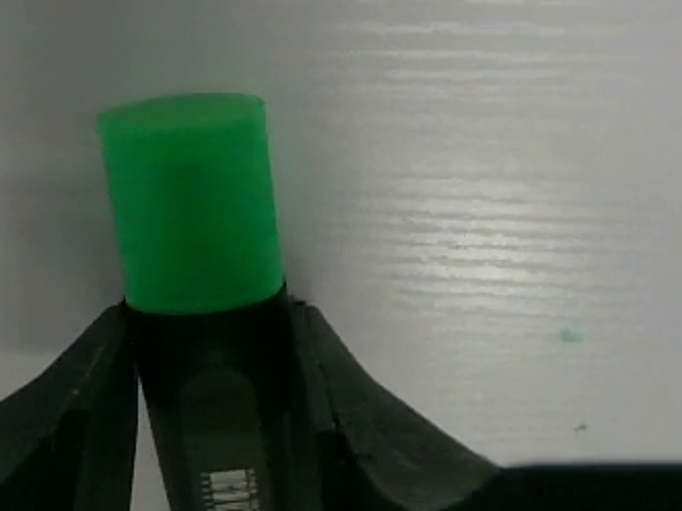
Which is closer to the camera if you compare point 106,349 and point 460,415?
Point 106,349
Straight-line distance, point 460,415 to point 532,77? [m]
0.067 m
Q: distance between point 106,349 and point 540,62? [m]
0.082 m
